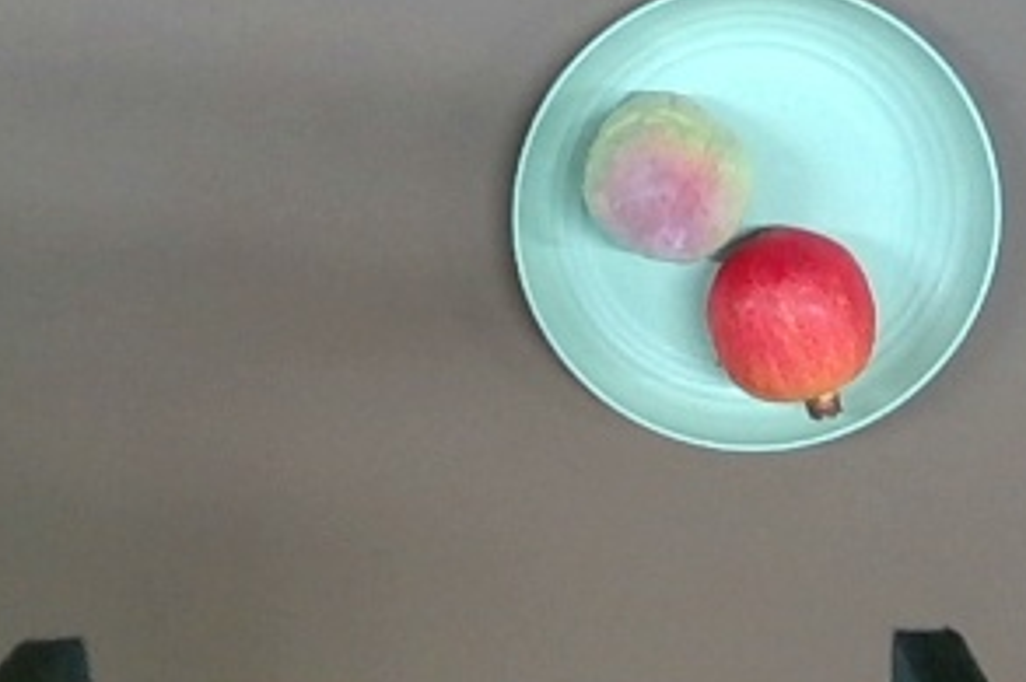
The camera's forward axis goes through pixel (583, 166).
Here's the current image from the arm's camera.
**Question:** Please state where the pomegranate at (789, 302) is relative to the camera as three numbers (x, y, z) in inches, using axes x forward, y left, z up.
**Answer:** 23.5, -3.6, -2.4

